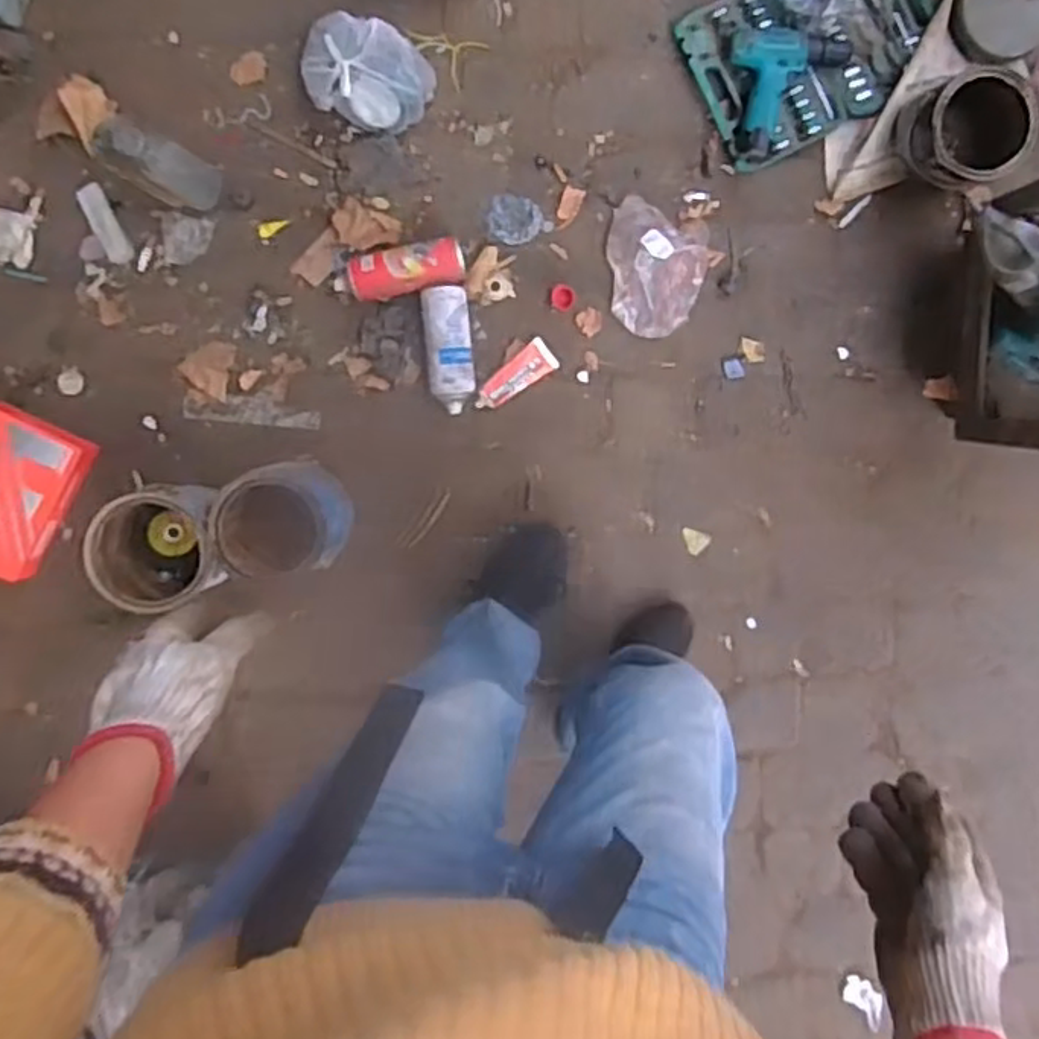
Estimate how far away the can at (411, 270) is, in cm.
128.5
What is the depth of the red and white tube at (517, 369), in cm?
132.3
